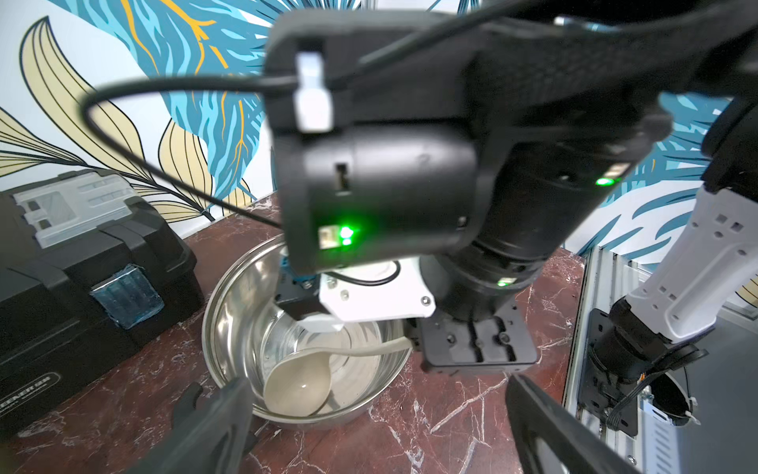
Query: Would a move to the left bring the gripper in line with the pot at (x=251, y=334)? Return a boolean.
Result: true
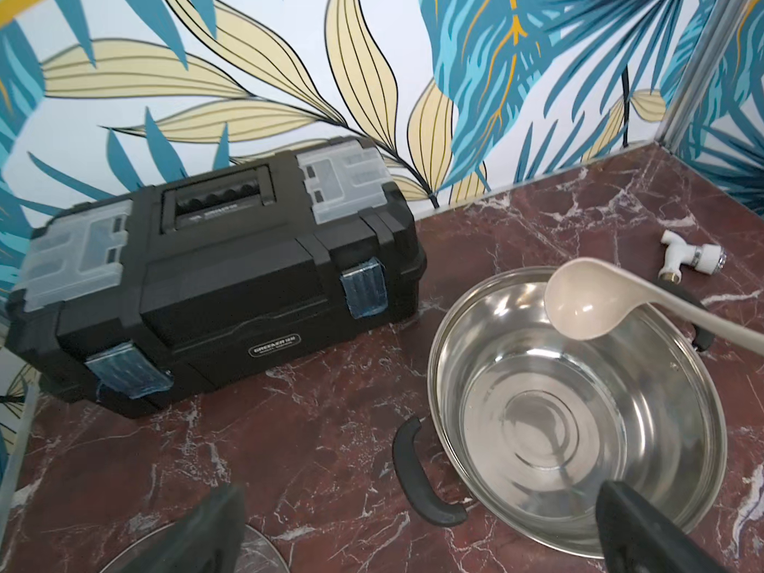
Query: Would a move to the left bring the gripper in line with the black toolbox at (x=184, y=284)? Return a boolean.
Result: true
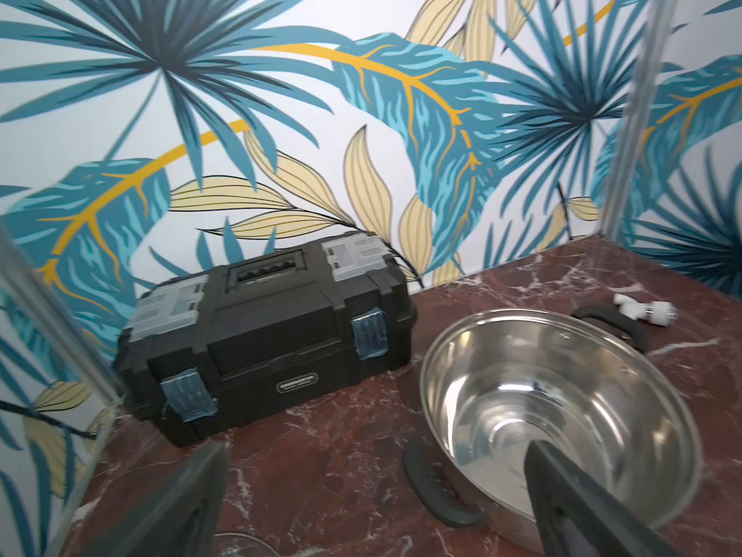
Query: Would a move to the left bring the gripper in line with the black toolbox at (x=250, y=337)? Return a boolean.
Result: true
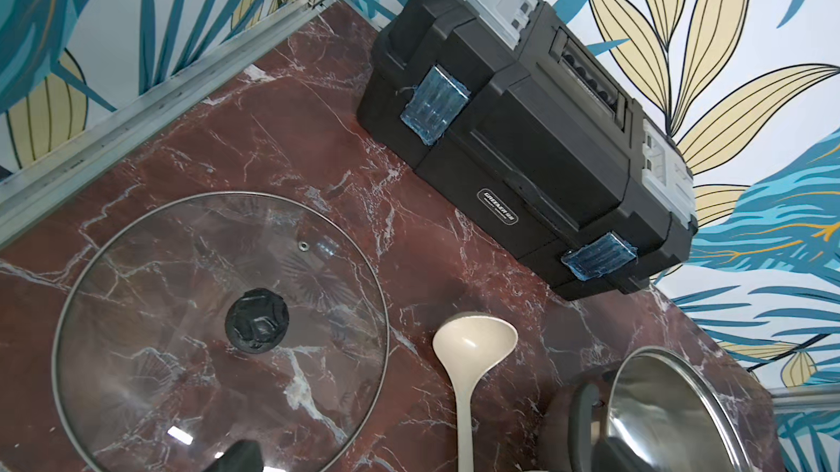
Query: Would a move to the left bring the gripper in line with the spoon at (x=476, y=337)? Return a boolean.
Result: false
